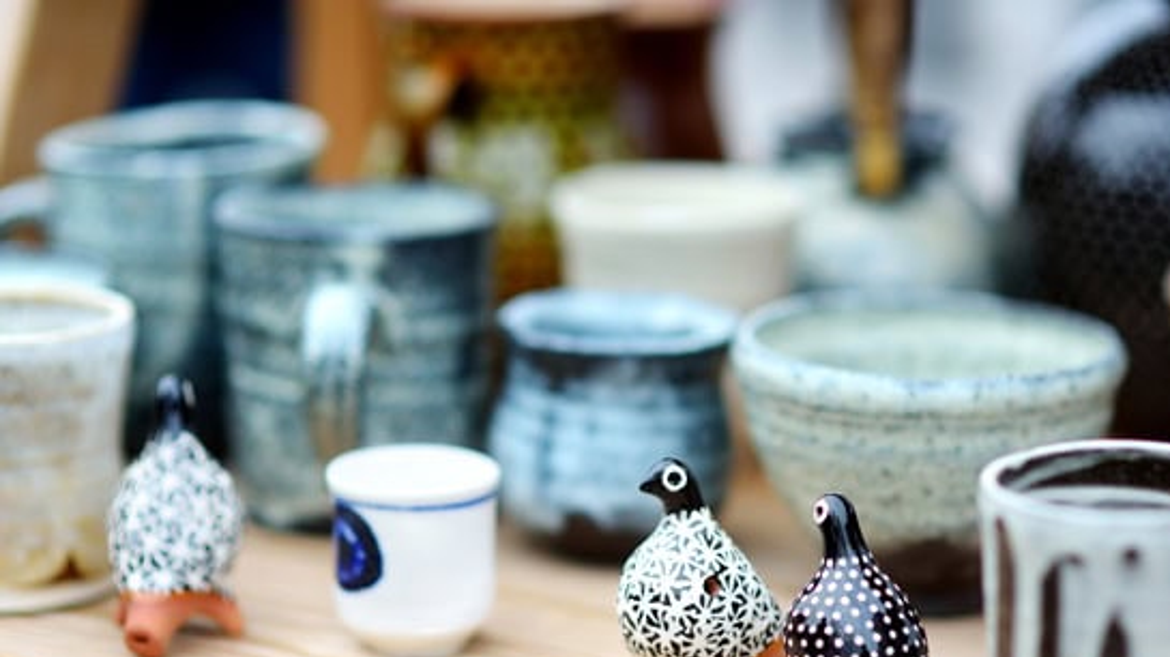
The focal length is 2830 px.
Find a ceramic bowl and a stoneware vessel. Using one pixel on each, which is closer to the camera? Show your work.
Ceramic bowl: pixel (917, 411), depth ≈ 83.2 cm
Stoneware vessel: pixel (1121, 634), depth ≈ 70.0 cm
Compare the depths: 70.0 < 83.2
Closer: stoneware vessel
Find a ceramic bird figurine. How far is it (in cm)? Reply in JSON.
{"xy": [172, 531], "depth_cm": 83.8}
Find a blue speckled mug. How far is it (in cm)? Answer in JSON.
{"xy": [348, 327], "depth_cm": 90.3}
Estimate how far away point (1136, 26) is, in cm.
100.4
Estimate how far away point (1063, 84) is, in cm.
100.0
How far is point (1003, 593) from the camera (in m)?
0.718
